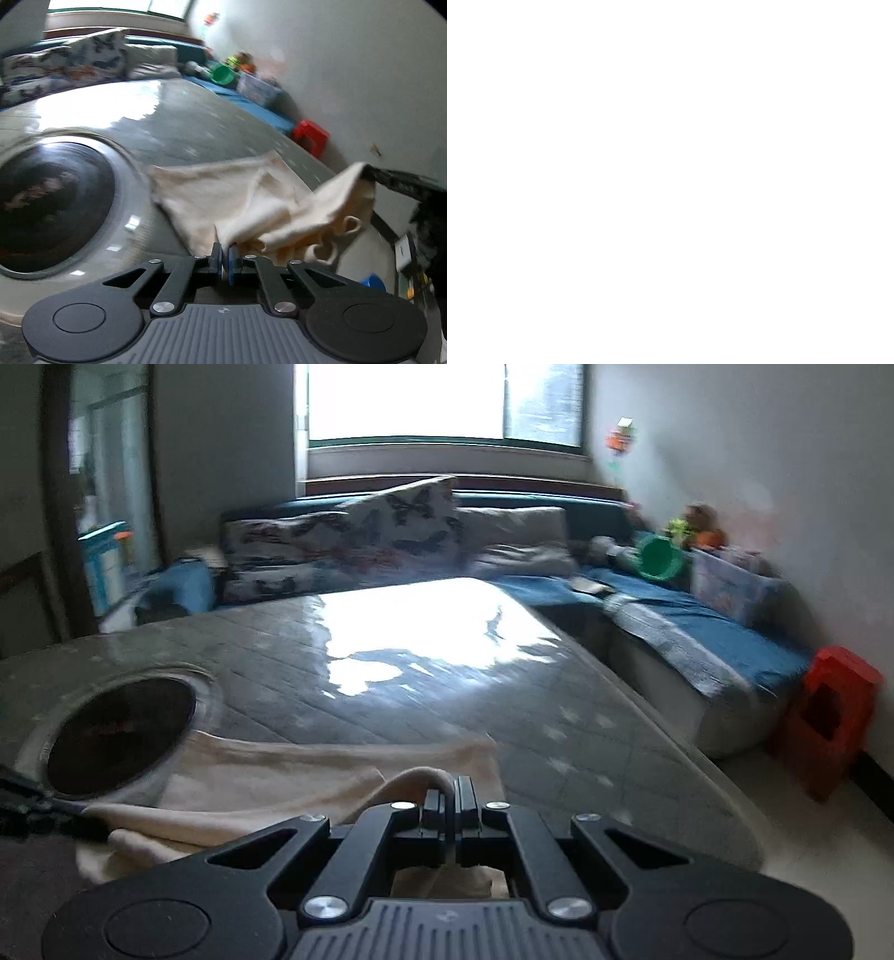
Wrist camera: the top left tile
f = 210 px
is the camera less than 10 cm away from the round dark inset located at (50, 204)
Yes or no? No.
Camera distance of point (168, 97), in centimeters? 50.7 cm.
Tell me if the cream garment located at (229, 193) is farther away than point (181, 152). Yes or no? No.
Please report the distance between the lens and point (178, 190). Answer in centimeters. 27.2 cm.
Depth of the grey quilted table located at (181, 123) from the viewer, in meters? 0.416 m.
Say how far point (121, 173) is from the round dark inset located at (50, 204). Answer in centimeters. 11.0 cm.
